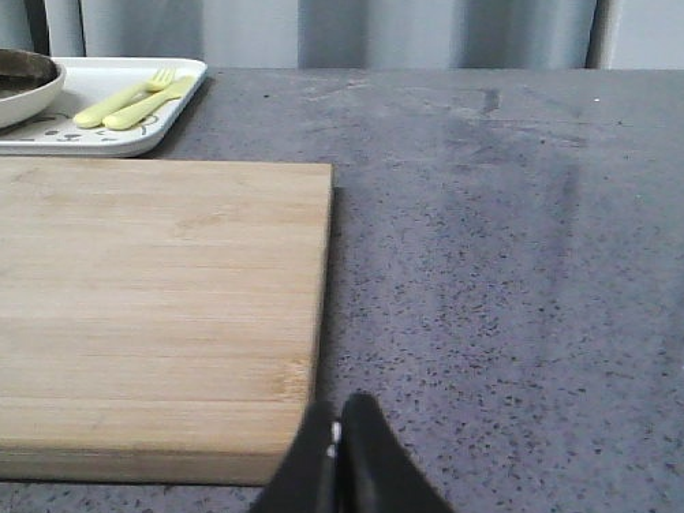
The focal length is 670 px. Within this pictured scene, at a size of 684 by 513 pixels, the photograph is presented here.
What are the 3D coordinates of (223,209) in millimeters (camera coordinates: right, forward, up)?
(-61, 342, 24)

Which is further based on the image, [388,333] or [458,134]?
[458,134]

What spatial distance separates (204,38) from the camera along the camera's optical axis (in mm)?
755

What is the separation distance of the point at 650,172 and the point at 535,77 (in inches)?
10.58

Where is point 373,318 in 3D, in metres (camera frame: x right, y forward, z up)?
(0.013, 0.284, -0.026)

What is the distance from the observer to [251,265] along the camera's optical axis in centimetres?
29.1

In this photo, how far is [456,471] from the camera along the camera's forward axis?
8.22 inches

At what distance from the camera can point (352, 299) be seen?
0.299 metres

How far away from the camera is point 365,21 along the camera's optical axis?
73.7 cm

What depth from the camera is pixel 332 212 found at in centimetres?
38.3

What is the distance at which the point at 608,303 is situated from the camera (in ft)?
0.974

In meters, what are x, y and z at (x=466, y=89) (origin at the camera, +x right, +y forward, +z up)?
(0.116, 0.636, 0.157)

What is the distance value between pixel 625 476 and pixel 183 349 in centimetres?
14.9

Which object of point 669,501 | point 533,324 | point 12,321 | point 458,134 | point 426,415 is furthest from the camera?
point 458,134

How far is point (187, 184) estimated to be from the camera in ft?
1.220

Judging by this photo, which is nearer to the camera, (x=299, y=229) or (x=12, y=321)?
(x=12, y=321)

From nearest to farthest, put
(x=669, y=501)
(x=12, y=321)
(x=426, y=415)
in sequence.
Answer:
(x=669, y=501), (x=426, y=415), (x=12, y=321)

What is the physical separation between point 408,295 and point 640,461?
0.389 ft

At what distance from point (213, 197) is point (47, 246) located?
0.087m

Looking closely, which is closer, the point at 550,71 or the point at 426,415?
the point at 426,415

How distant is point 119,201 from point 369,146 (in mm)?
200

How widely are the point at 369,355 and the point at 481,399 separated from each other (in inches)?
1.83

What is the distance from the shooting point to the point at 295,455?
0.092 metres
